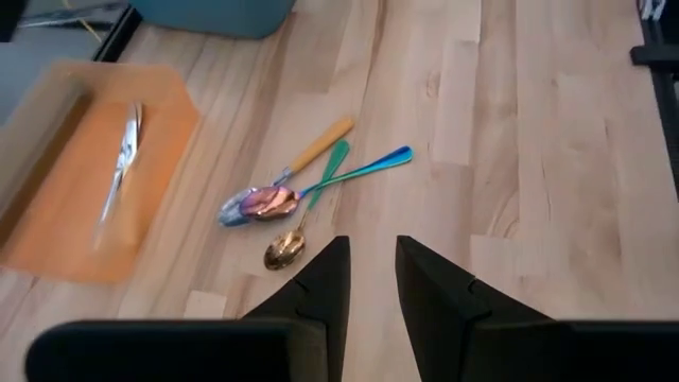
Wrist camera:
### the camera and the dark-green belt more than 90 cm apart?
I can't find the dark-green belt in this picture.

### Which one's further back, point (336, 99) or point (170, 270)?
Point (336, 99) is the farther one.

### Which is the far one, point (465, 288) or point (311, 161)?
I'd go with point (311, 161).

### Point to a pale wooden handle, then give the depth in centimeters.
(317, 148), 40.6 cm

